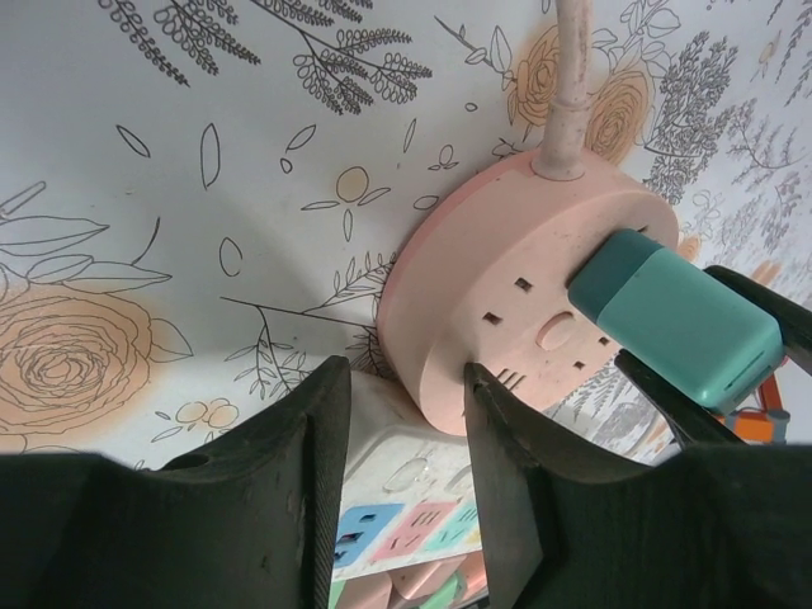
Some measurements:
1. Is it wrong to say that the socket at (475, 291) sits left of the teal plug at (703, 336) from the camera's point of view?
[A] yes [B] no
B
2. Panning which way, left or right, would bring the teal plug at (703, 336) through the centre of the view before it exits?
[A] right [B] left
A
